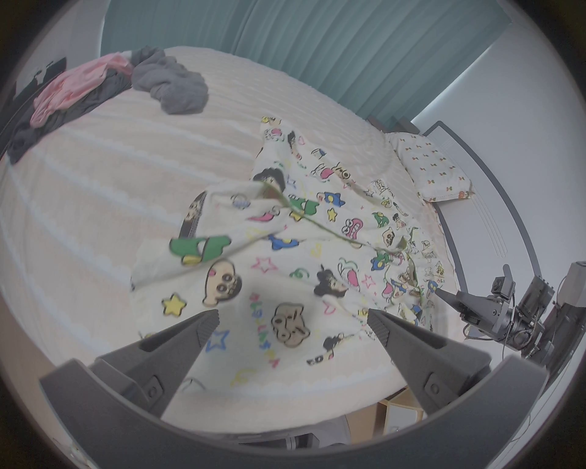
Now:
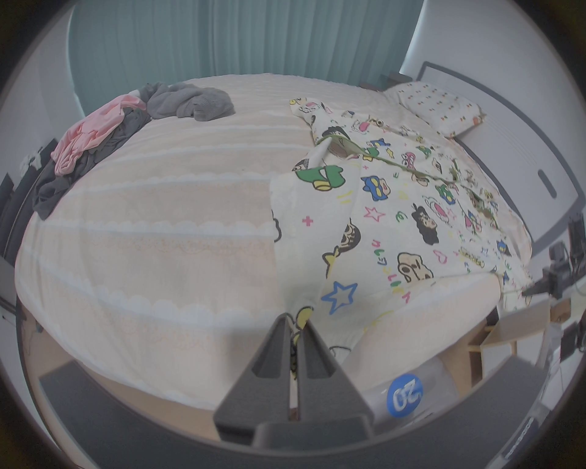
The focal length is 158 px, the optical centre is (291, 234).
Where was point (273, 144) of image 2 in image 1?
[203, 172]
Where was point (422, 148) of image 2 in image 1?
[379, 216]
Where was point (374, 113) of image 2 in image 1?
[358, 156]
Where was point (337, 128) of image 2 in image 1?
[274, 173]
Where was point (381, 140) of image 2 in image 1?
[337, 195]
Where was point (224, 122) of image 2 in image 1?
[181, 122]
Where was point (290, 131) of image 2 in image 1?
[235, 158]
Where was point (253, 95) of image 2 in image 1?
[240, 93]
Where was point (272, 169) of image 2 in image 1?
[180, 209]
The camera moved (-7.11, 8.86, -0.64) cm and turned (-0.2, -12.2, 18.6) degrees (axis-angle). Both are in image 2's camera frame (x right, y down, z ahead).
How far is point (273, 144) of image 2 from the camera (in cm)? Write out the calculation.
Match in image 1: (203, 172)
Lens distortion: too large to triangulate
Depth by eye ≈ 22.3 cm
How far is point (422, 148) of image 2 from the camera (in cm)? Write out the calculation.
Match in image 1: (379, 216)
Lens distortion: too large to triangulate
Depth by eye ≈ 26.0 cm
